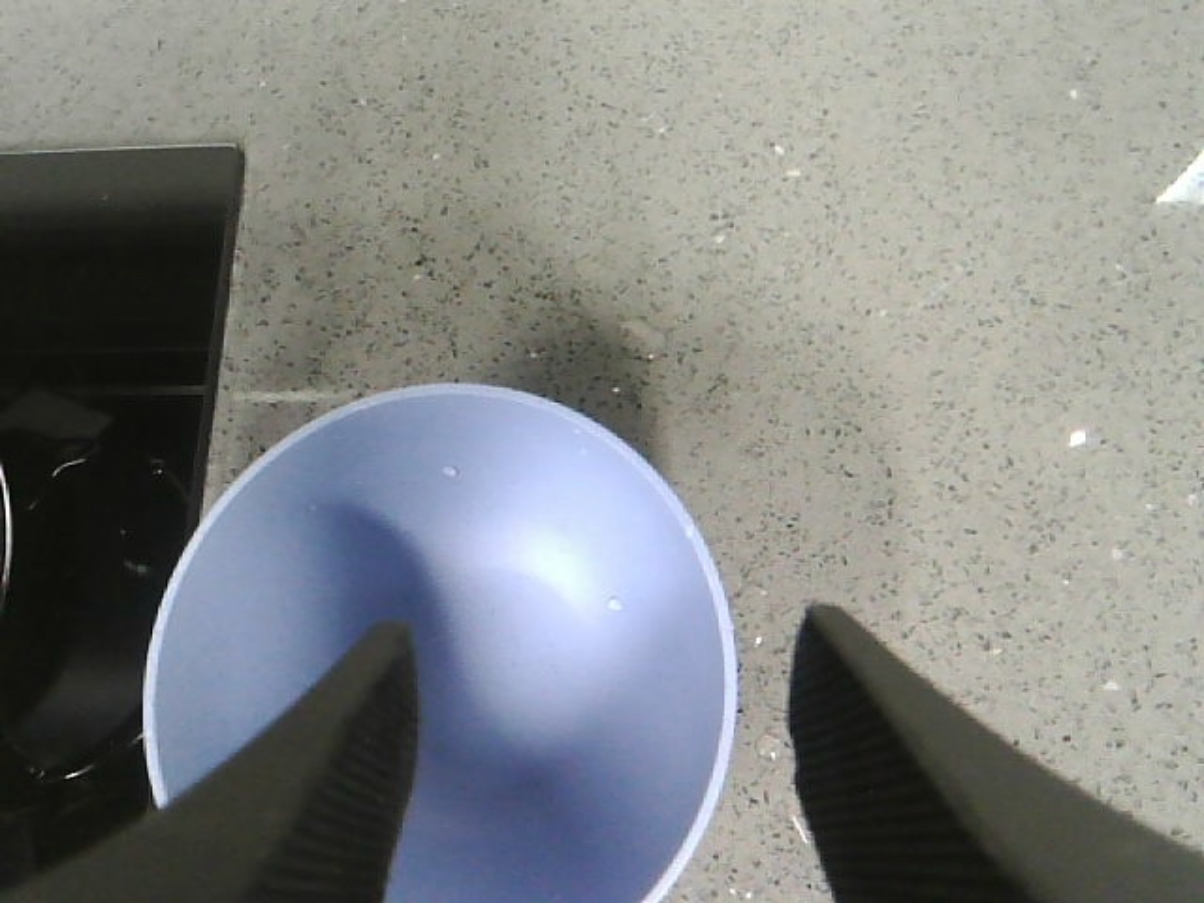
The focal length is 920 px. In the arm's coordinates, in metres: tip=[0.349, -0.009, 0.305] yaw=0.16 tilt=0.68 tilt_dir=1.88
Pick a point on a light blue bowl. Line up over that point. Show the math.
Light blue bowl: at (478, 516)
Where the gripper would land: (675, 705)
Error right in the image ≈ -0.063 m
Error up in the image ≈ 0.062 m
Image right, in the arm's axes = (cos(yaw), sin(yaw)) = (cos(0.16), sin(0.16)) = (0.987, 0.159)
Image up, in the arm's axes = (-sin(yaw), cos(yaw)) = (-0.159, 0.987)
Move = error right * image right + error up * image up = -0.063 * (0.987, 0.159) + 0.062 * (-0.159, 0.987) = (-0.072, 0.051) m
Goal = tip + move = (0.349, -0.009) + (-0.072, 0.051) = (0.277, 0.042) m
Distance to move = sqrt((-0.072)^2 + 0.051^2) = 0.088 m
Lined up before the move (within 0.02 m)? 0.088 >= 0.02, so no
